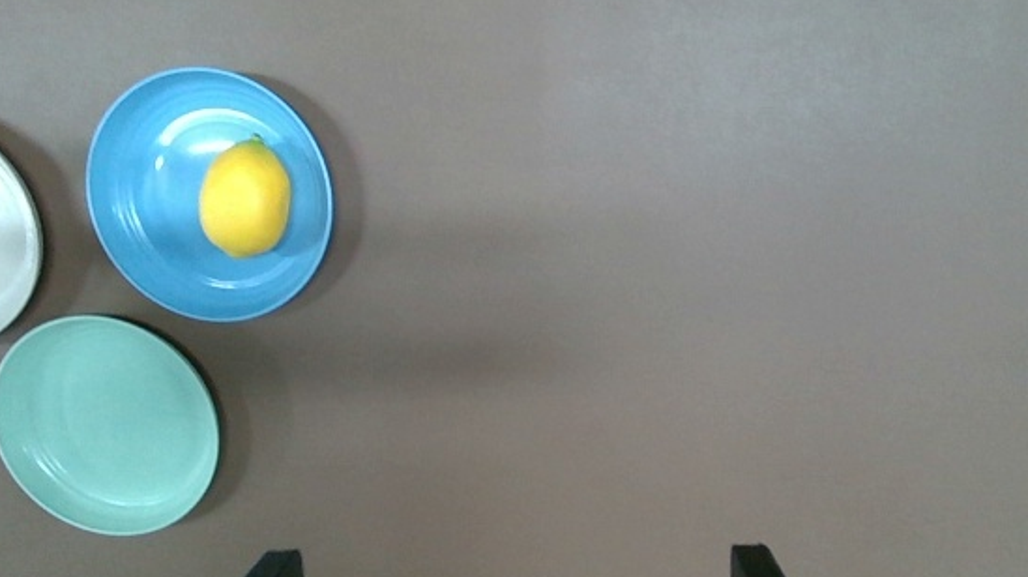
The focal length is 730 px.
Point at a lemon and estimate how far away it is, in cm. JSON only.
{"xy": [246, 188], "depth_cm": 52.2}
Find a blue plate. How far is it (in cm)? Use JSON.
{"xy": [158, 141], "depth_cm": 57.2}
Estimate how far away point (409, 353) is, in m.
0.605
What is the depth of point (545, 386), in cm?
60.2
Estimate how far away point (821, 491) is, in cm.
60.5
